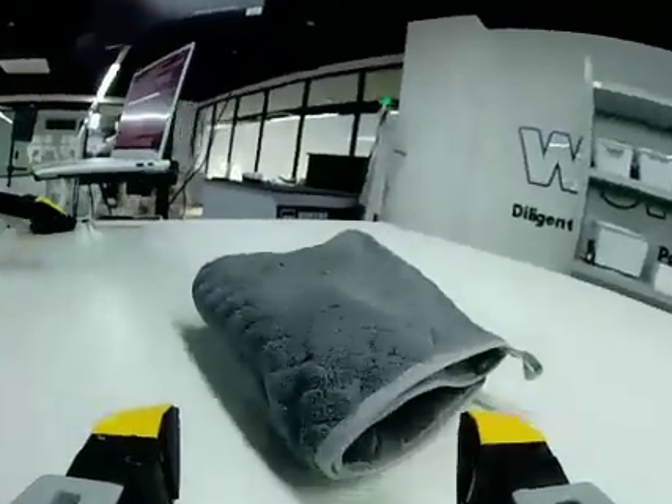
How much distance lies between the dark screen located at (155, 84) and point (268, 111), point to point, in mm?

Straight line: 5055 mm.

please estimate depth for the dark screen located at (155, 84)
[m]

Depth: 0.586 m.

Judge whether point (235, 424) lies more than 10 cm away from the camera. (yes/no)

yes

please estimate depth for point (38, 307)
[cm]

20.9 cm or so.

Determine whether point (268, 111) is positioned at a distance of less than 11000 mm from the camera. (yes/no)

yes

